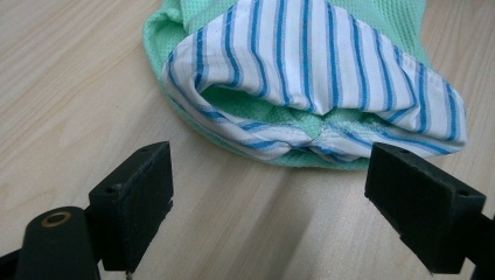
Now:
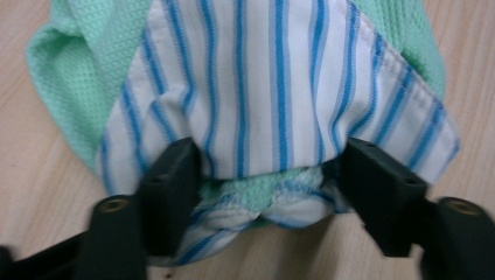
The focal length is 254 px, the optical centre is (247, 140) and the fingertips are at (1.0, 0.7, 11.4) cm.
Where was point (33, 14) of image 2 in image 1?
[144, 10]
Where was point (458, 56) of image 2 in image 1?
[452, 79]
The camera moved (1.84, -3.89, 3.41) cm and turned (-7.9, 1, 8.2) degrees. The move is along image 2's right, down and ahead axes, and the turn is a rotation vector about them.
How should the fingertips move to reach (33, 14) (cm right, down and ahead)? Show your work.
Match in image 1: (144, 10)
Lens distortion: small
With the camera's turn undone = (144, 10) rotated by (7.9, -1, -8.2) degrees = (108, -21)
Shift in x = 108 − 33 = 75 px
Pixels from centre = 108 − 247 = -139 px
Depth = (focal length × move right − pixels from centre × move ahead) / shift = (254 × 1.84 − (-139) × 3.41) / 75 = (467.36 − (-473.99)) / 75 = 941.35 / 75 = 12.6 cm
Right of the camera = (x − centre x) × depth / focal length = (33 − 247) × 12.6 / 254 = -10.6 cm
Down from the camera = (y − centre y) × depth / focal length = (14 − 140) × 12.6 / 254 = -6.3 cm
From the fingertips = (right, down, depth) − fingertips = (-10.6, -6.3, 12.6) − (1.0, 0.7, 11.4) = (-11.6, -7.0, 1.2) cm
Would the fingertips close on that exact spot? no
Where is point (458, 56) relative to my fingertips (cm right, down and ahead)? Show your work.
Match in image 1: (452, 79)
Lens distortion: small
With the camera's turn undone = (452, 79) rotated by (7.9, -1, -8.2) degrees = (442, 12)
Shift in y = 12 − 56 = -44 px
Pixels from centre = 12 − 140 = -128 px
Depth = (focal length × move down − pixels from centre × move ahead) / shift = (254 × (-3.89) − (-128) × 3.41) / (-44) = (-988.06 − (-436.48)) / (-44) = -551.58 / (-44) = 12.5 cm
Right of the camera = (x − centre x) × depth / focal length = (458 − 247) × 12.5 / 254 = 10.4 cm
Down from the camera = (y − centre y) × depth / focal length = (56 − 140) × 12.5 / 254 = -4.1 cm
From the fingertips = (right, down, depth) − fingertips = (10.4, -4.1, 12.5) − (1.0, 0.7, 11.4) = (9.4, -4.8, 1.1) cm
Would the fingertips close on that exact spot? no
